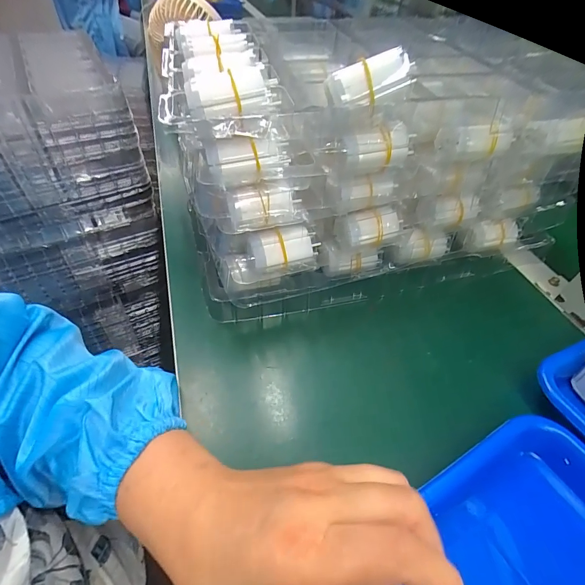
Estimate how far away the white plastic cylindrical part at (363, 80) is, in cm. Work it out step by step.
Endpoints: (329, 104), (413, 62)
True size ≈ 7.0 cm
Apparent size = √((413 − 329)² + (104 − 62)²) = 94 px
Focal length ≈ 340 px
Depth = focal length × true size ÷ apparent size = 340 × 7.0 ÷ 94 = 25.3 cm
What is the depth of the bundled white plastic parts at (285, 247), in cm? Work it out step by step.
Endpoints: (248, 253), (311, 239)
True size ≈ 5.8 cm
Apparent size = √((311 − 248)² + (253 − 239)²) = 65 px
Depth = focal length × true size ÷ apparent size = 340 × 5.8 ÷ 65 = 30.3 cm
